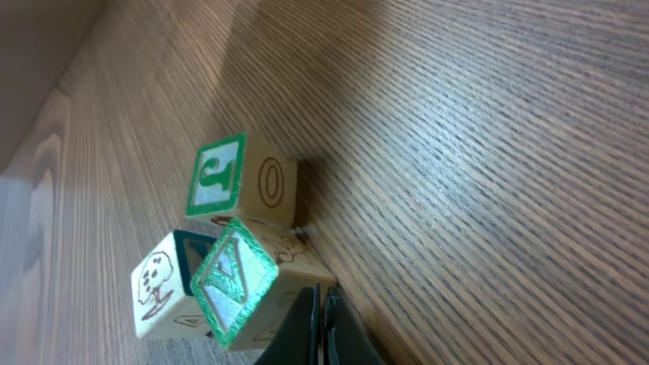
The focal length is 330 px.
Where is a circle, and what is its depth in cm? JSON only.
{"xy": [271, 173], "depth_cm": 12.5}
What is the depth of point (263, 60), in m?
0.18
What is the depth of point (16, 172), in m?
0.47
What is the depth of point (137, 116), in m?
0.26
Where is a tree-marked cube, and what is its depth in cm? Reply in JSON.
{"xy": [260, 265], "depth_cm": 9.4}
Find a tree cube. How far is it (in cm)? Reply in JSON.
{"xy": [167, 314], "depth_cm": 11.4}
